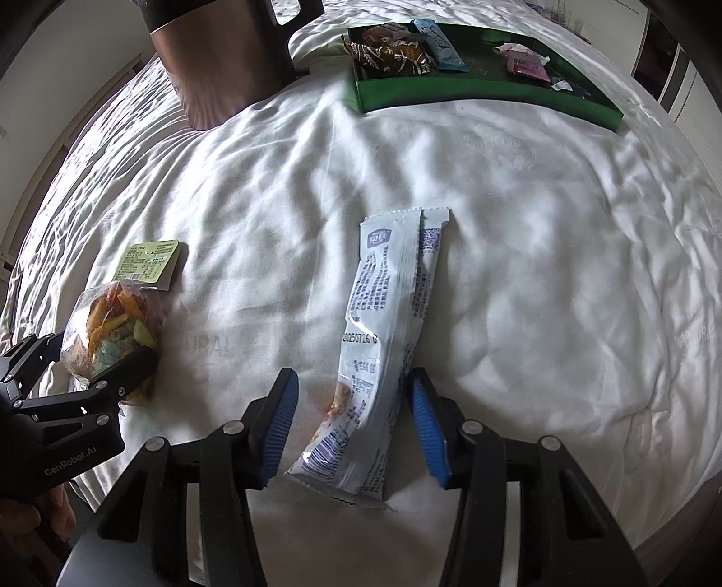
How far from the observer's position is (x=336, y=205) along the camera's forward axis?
161mm

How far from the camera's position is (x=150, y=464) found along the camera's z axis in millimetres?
53

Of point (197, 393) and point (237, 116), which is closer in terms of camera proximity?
point (197, 393)

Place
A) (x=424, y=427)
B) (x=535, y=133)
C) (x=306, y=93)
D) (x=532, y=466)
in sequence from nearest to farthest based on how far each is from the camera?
(x=532, y=466) < (x=424, y=427) < (x=535, y=133) < (x=306, y=93)

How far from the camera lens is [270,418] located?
0.273 feet

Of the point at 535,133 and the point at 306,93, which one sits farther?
the point at 306,93

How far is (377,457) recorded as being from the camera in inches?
4.13

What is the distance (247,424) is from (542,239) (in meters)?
0.166

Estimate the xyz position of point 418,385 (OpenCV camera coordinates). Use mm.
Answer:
(25, 32, 102)

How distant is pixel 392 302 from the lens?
0.115m

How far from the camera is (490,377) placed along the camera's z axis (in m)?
0.113

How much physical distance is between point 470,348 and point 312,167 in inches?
5.94

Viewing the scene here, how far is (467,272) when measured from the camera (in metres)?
0.130

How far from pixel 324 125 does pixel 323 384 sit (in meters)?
0.189

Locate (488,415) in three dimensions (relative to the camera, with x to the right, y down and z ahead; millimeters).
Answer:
(62, 51, 108)

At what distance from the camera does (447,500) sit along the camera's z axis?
99 mm

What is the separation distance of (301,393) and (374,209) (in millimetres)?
109

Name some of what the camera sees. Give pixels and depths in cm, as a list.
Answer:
- bed (519,253): 12.8 cm
- long white snack packet (384,343): 10.8 cm
- green tray (474,92): 16.9 cm
